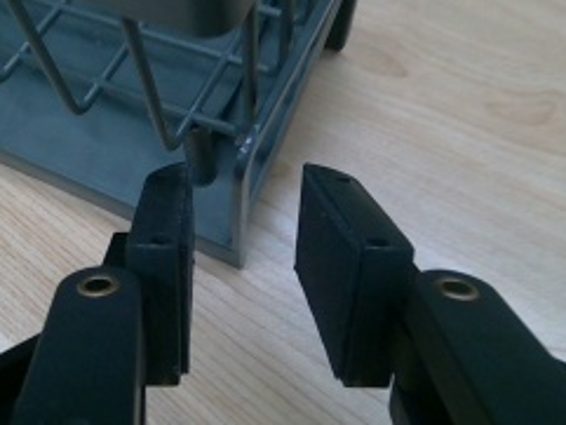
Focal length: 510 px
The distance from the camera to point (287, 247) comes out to 15.9 cm.
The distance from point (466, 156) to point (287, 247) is 6.7 cm.
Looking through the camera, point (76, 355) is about 5.6 cm away.
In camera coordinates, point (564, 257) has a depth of 16.3 cm.
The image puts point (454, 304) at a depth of 7.2 cm.
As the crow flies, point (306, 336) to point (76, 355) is 9.9 cm.
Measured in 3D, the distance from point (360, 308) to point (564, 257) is 10.7 cm.
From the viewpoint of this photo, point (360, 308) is 8.1 cm away.
